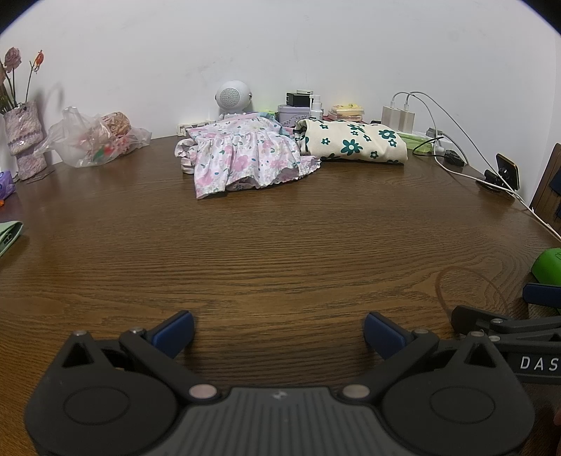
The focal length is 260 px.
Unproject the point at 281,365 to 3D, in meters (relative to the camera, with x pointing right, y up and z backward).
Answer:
(0.001, -0.061, -0.129)

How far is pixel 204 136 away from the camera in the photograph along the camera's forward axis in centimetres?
32.3

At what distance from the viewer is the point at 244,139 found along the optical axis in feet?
1.05

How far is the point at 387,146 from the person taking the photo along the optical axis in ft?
1.20

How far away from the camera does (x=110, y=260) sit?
193mm

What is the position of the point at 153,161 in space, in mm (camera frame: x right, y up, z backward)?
(-228, 163, -407)

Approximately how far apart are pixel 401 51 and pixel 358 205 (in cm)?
55.6

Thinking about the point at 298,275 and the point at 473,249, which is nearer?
the point at 298,275

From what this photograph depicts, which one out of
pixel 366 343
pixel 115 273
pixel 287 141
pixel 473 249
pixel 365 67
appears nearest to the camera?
pixel 366 343

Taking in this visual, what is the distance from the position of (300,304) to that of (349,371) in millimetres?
55

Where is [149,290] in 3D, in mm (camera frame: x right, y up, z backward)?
(-93, -28, -168)

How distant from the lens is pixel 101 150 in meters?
0.42

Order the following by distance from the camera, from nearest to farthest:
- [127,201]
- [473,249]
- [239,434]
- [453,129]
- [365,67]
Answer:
[239,434], [473,249], [127,201], [365,67], [453,129]

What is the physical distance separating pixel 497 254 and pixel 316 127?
11.93 inches

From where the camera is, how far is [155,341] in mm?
91

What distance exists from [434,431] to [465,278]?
0.633ft

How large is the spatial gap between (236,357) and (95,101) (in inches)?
29.22

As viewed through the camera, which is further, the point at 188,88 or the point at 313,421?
the point at 188,88

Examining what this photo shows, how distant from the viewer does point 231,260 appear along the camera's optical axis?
196 mm

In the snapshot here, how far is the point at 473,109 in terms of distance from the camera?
0.54m

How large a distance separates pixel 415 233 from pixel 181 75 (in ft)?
2.01

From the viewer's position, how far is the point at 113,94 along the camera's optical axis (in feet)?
1.57

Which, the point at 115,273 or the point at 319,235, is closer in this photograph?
the point at 115,273
